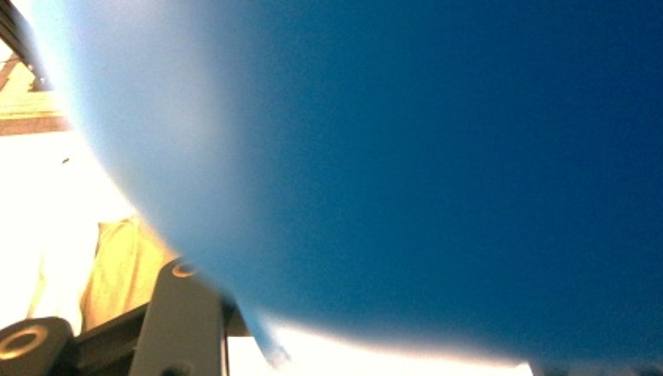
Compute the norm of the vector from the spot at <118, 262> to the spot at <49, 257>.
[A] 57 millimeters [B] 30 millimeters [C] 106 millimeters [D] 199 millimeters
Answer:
A
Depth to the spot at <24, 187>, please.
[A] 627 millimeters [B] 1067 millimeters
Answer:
B
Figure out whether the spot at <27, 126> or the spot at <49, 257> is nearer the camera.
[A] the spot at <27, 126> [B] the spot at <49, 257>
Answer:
B
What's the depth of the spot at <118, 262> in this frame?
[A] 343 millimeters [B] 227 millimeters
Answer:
A
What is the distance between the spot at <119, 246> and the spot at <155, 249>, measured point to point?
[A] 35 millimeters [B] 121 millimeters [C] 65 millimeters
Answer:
A
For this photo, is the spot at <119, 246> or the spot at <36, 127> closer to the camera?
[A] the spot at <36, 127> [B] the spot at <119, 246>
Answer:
B
